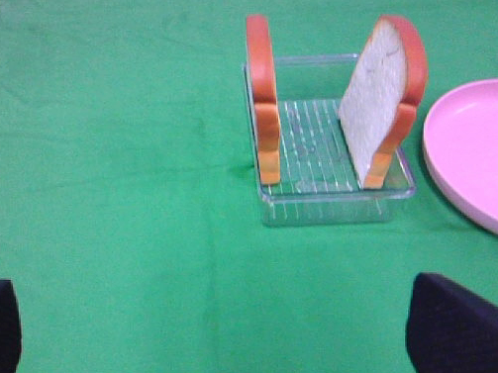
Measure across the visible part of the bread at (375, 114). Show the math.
Physical span ≈ 14.0 cm
Opposite edges: (354, 167), (412, 26)
Apparent span = √((412 − 354)² + (167 − 26)²) = 152 px
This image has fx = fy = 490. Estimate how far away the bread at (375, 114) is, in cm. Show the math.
Distance from the camera = focal length × physical span ÷ apparent span = 490 × 14.0 ÷ 152 = 45.1 cm
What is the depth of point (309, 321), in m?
0.394
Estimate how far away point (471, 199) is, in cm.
45.8
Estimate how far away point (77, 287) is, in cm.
41.7
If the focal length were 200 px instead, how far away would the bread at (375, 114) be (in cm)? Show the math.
Distance from the camera = focal length × physical span ÷ apparent span = 200 × 14.0 ÷ 152 = 18.4 cm
